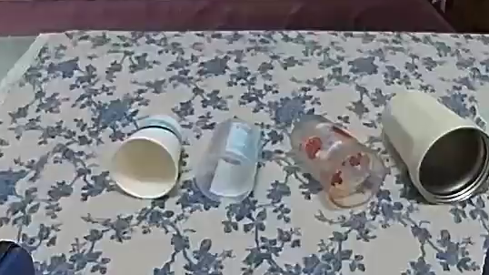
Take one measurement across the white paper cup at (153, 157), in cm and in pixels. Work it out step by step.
Real size ≈ 7.0 cm
Edges: (114, 152), (181, 161)
Size in pixels = √((181 - 114)² + (161 - 152)²) = 68 px
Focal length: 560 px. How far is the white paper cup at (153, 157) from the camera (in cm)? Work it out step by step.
Depth = focal length · real size / size in pixels = 560 · 7.0 / 68 = 57.6 cm
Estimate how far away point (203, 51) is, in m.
0.92
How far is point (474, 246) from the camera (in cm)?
50.2
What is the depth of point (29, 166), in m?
0.61
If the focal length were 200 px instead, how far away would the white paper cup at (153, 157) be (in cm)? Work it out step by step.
Depth = focal length · real size / size in pixels = 200 · 7.0 / 68 = 20.6 cm
